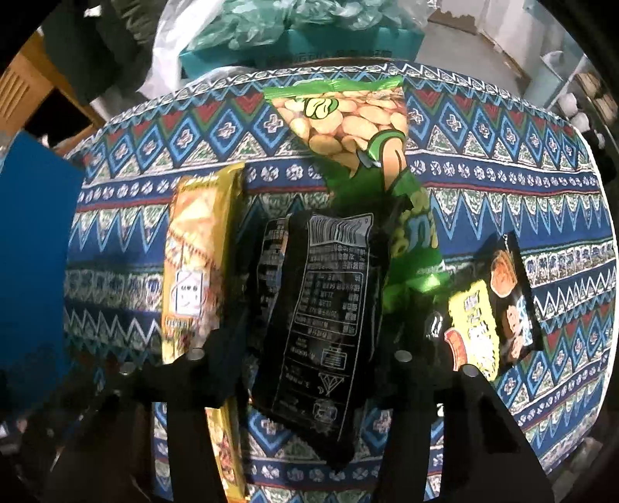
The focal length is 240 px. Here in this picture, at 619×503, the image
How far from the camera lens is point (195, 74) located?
9.31 inches

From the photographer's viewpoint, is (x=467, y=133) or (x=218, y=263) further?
(x=467, y=133)

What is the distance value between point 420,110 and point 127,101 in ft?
1.941

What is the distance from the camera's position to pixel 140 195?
0.155m

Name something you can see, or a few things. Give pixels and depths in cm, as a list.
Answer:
- black foil snack packet (325, 317): 8.1 cm

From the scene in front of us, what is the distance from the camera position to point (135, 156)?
16.1 cm

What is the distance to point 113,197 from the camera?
0.500ft

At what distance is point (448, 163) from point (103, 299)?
0.905 feet

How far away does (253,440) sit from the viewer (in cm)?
11.8

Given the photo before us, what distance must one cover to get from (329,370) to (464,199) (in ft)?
0.473

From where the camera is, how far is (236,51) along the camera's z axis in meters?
0.210

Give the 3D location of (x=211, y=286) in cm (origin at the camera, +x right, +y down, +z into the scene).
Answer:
(-4.3, 1.8, 11.2)

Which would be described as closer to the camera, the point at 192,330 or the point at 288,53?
the point at 192,330

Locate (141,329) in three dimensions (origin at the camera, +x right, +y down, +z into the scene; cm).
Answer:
(-11.2, 5.6, 13.5)

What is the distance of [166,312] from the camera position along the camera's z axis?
0.367ft

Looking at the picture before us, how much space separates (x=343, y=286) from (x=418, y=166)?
11.5 centimetres

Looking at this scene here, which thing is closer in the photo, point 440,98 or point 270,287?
point 270,287

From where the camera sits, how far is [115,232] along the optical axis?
0.483 ft
